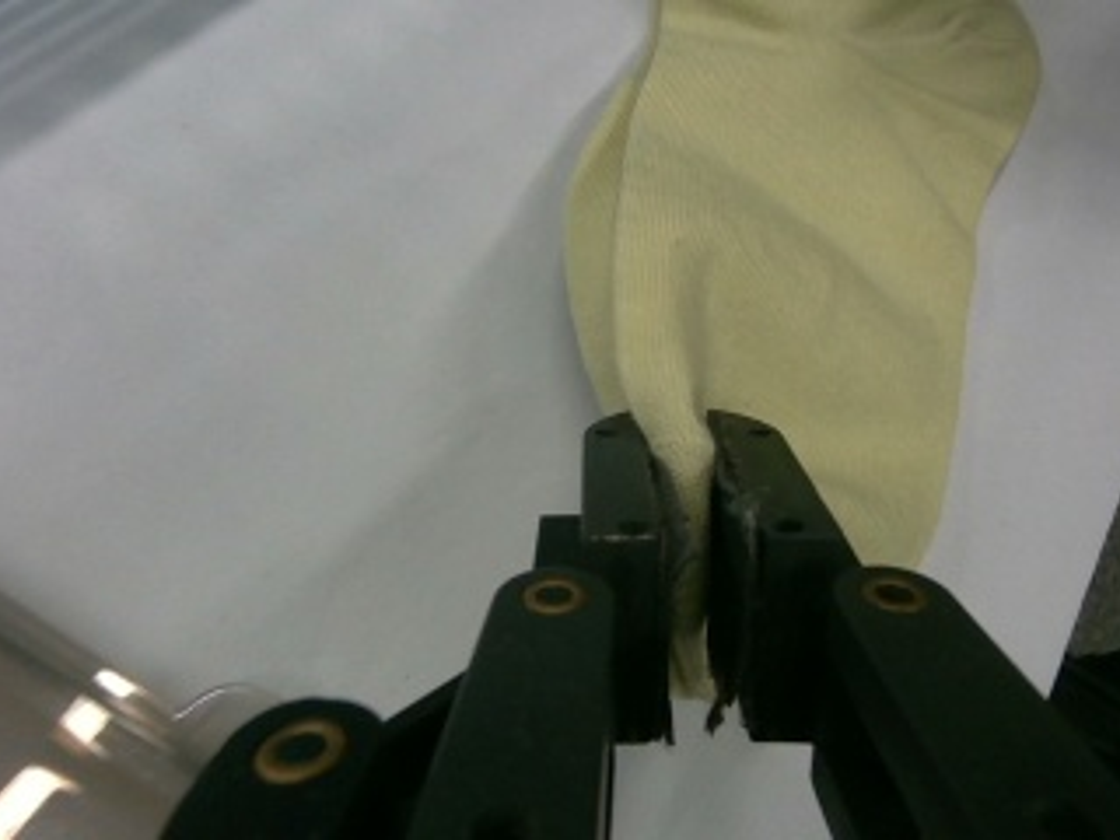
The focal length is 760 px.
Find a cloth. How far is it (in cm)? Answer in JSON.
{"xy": [799, 148], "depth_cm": 15.8}
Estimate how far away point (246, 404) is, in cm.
11.9
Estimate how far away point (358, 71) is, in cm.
14.6
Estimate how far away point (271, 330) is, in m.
0.12
